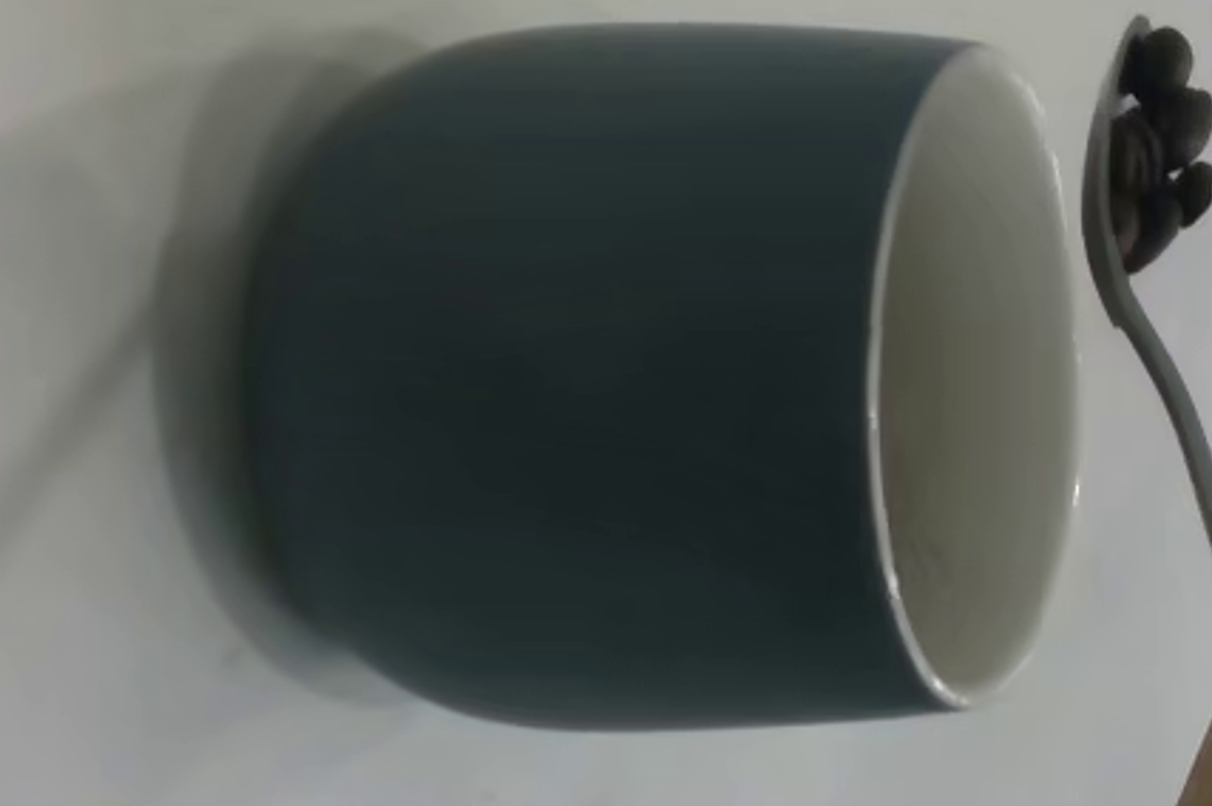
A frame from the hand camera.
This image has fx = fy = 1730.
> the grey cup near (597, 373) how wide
~4.6in
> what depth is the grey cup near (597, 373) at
~7.6in
